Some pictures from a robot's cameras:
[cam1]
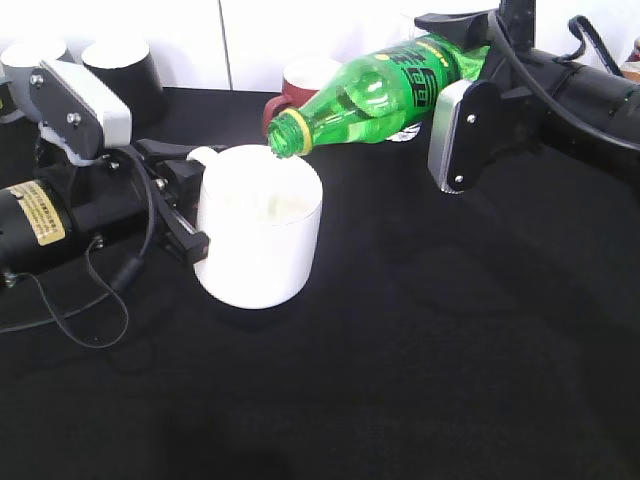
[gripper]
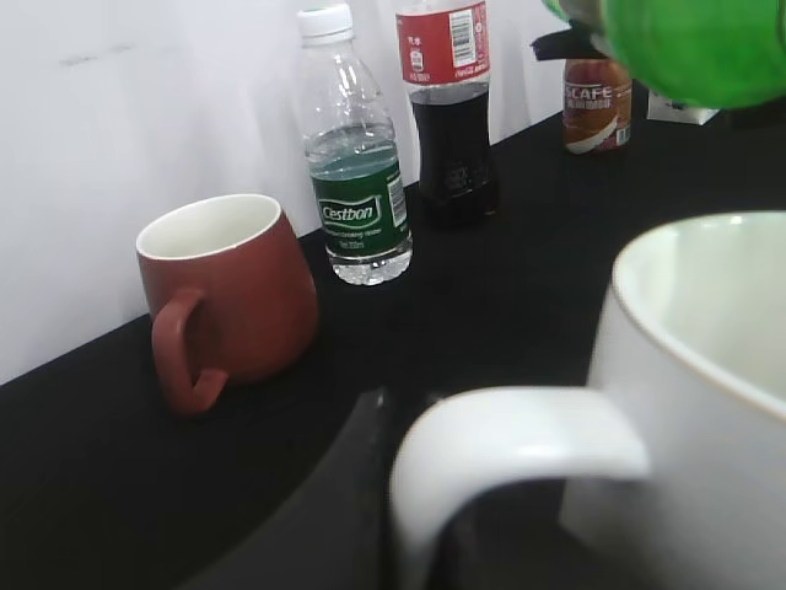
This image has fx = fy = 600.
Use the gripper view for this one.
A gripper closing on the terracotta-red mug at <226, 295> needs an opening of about 8.1 cm.
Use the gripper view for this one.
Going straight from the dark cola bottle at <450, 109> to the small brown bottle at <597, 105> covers 15.3 cm.
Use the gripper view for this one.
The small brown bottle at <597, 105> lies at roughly 47.2 cm from the camera.
